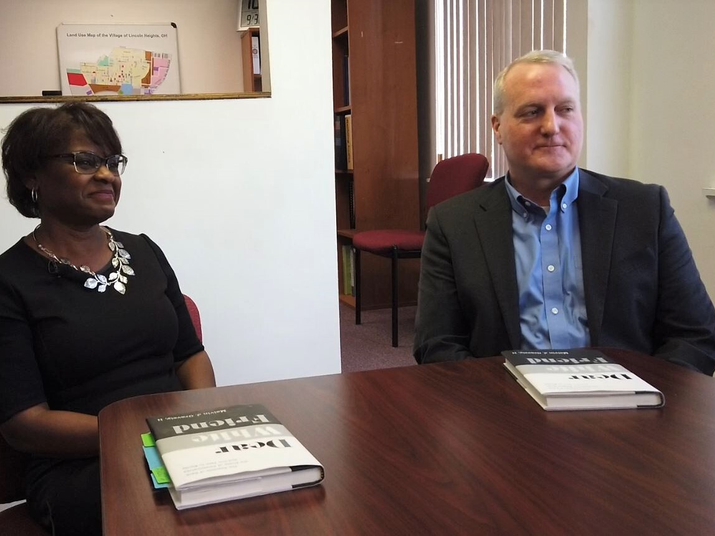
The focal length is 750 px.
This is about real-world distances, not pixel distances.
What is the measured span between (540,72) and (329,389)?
91 centimetres

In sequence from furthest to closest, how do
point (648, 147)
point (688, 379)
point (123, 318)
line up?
point (648, 147)
point (123, 318)
point (688, 379)

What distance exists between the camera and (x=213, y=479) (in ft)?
2.85

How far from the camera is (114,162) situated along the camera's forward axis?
169cm

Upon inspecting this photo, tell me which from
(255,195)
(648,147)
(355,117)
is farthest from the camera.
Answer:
(355,117)

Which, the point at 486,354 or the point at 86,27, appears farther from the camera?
the point at 86,27

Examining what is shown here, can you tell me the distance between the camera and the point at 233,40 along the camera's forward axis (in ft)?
18.2

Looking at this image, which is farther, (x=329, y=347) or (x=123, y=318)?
(x=329, y=347)

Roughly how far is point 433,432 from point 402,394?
0.59 feet

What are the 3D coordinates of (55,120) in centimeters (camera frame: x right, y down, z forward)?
(-65, -32, 162)

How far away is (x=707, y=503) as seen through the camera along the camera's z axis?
0.83 m

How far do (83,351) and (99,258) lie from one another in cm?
23

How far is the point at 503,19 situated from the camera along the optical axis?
14.5 feet

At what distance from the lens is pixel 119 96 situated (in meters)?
2.41

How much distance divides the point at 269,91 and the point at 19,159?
1.06m

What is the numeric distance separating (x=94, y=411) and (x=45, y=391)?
11 centimetres

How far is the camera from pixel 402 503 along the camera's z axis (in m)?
0.85

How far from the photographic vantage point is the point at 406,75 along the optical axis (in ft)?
17.0

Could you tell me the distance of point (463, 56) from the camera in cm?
490

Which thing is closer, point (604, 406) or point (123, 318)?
point (604, 406)

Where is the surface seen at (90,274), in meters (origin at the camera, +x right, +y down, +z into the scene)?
(-0.58, 0.01, 1.63)

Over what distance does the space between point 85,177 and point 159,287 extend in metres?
0.29

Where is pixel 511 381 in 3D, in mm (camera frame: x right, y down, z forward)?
(263, 193, 1288)
